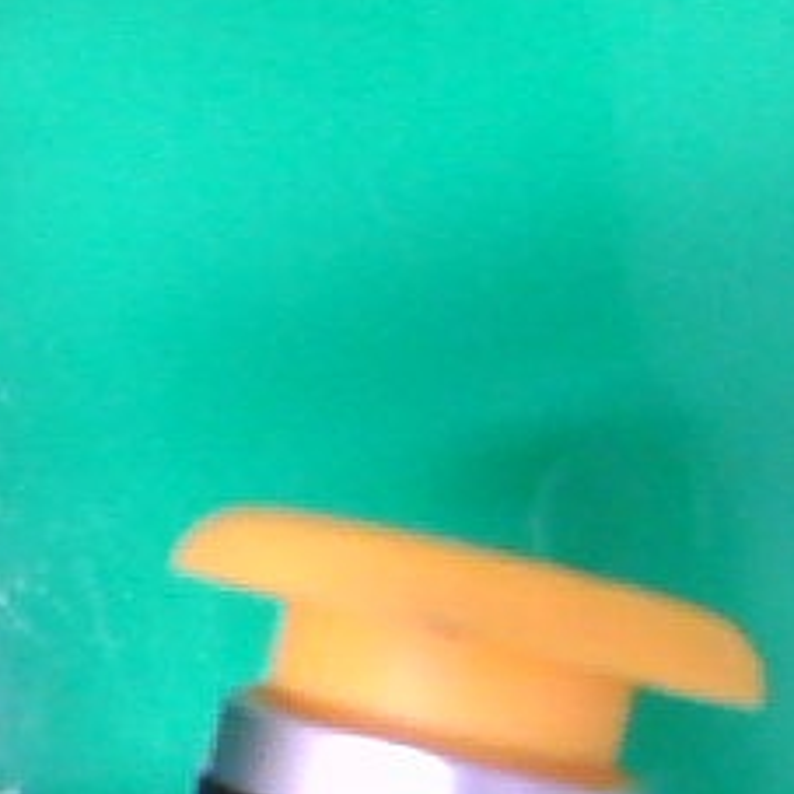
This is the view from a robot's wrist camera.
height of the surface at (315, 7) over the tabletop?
Roughly 0.0 centimeters.
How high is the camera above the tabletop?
Roughly 17.6 centimeters.
